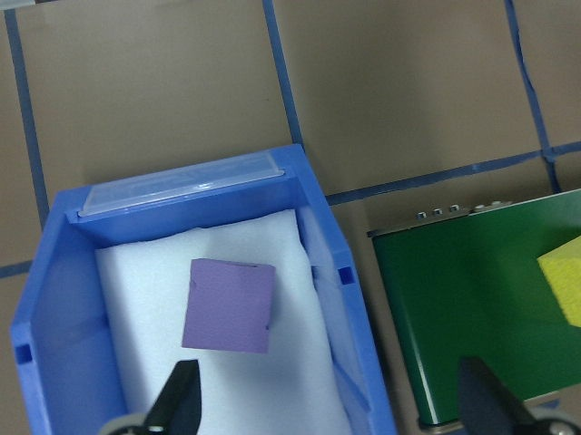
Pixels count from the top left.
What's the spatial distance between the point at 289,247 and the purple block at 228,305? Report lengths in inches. 3.4
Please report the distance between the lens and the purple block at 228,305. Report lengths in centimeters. 29.1
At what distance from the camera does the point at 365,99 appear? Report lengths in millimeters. 407
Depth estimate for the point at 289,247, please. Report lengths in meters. 0.358
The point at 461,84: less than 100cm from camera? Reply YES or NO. YES
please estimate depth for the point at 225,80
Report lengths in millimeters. 399
